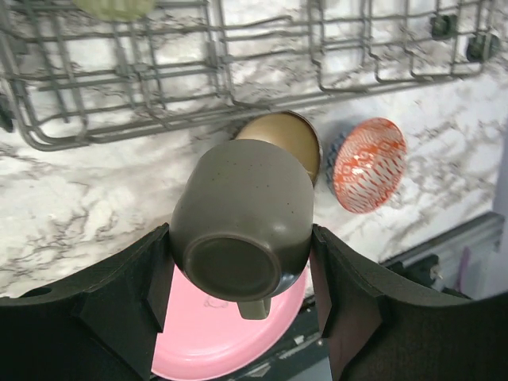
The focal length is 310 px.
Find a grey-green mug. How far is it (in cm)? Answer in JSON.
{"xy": [240, 228], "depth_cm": 11.2}
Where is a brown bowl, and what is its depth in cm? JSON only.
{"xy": [286, 130], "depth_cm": 33.1}
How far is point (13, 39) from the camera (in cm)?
24.0
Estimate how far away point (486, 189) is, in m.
0.61
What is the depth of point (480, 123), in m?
0.54
